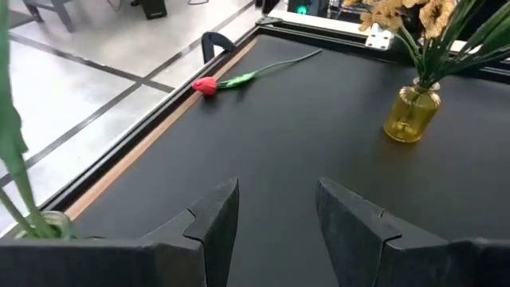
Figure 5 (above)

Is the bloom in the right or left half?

right

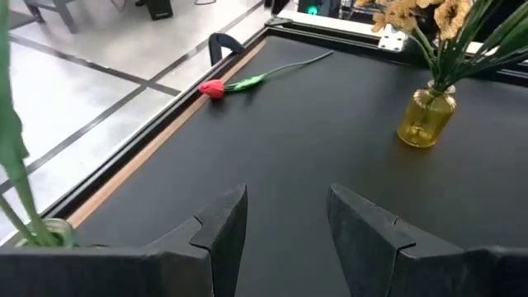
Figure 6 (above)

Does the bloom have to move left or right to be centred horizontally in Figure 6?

left

